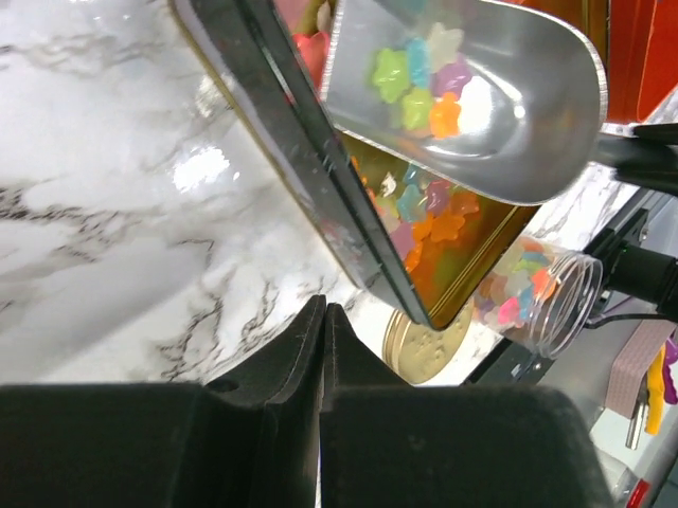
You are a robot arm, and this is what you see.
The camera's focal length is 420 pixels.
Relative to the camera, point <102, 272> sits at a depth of 14.1 cm.
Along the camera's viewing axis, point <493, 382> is 42.6 cm out.
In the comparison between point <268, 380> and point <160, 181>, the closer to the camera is point <268, 380>.
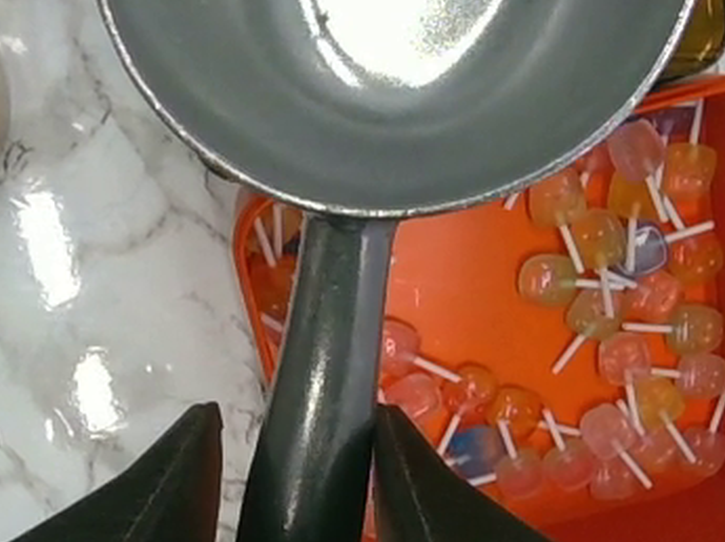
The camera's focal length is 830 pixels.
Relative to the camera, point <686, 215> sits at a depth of 32.8 cm.
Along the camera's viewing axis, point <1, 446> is 32.1 cm out.
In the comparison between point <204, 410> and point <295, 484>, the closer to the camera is point <295, 484>.
